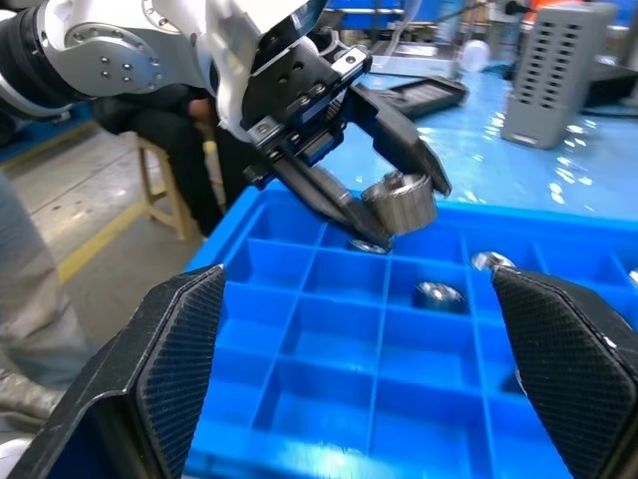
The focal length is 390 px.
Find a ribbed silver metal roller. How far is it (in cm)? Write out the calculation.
Pixel: (400, 200)
Endpoints: (370, 209), (431, 194)
Size in the image = sqrt((431 - 370)^2 + (209 - 194)^2) = 63 px
Actual size: about 3.1 cm
Depth = focal length * actual size / size in the image = 390 * 3.1 / 63 = 19.2 cm
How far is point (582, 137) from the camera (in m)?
0.582
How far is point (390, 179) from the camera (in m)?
0.204
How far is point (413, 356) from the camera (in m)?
0.235
